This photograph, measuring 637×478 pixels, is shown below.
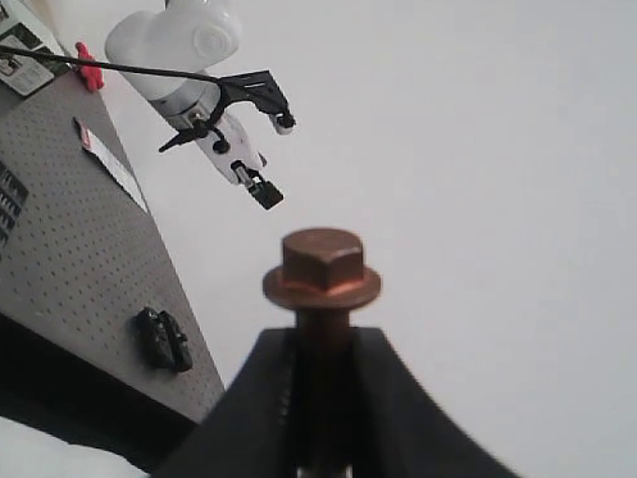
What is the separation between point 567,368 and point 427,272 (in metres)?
0.24

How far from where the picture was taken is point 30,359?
64.3 centimetres

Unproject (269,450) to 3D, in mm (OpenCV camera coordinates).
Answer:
(-6, 25, 78)

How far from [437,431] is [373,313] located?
3.082 ft

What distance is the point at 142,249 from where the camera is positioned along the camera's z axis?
3.692ft

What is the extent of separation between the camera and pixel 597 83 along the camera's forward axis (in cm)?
102.3

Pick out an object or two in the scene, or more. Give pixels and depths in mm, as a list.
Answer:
- held bolt [323,281]: 101 mm

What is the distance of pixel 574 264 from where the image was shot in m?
0.92

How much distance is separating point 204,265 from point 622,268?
0.72 metres

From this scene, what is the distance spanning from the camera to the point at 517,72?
3.569 ft

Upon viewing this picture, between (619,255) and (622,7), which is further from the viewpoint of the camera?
(622,7)

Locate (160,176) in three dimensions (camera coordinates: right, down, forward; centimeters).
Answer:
(-35.2, -14.1, 140.4)

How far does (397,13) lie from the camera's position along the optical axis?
1.25 metres

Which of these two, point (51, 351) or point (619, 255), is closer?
point (51, 351)

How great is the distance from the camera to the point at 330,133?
121.0cm

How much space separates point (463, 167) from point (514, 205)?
11.4cm

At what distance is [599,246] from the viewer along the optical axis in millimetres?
919

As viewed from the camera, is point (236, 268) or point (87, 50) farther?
point (87, 50)
